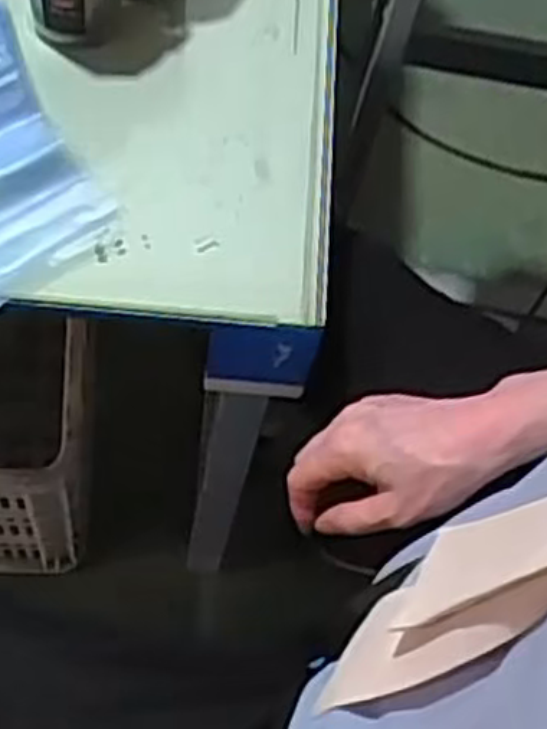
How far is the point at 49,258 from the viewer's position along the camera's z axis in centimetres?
67.0

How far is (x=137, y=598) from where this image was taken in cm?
118.5

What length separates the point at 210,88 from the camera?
29.57 inches

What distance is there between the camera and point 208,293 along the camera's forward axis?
0.670 m

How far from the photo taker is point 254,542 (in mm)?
1258

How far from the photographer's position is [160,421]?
1069mm

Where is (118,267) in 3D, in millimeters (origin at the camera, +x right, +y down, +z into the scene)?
(-101, -62, 671)

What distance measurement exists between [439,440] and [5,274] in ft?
0.955

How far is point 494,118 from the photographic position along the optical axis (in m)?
1.530

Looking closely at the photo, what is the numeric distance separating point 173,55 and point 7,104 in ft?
0.439

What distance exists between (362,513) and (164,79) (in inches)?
13.48

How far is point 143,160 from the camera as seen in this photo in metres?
0.707

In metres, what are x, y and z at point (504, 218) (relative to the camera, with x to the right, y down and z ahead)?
(0.309, -0.194, 1.497)

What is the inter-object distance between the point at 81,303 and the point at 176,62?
20.6 cm

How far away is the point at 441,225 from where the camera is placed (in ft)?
4.834

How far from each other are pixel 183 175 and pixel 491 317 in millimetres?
635

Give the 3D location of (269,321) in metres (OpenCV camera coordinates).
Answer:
(-0.004, -0.026, 0.668)

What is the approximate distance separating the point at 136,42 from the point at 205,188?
135 millimetres
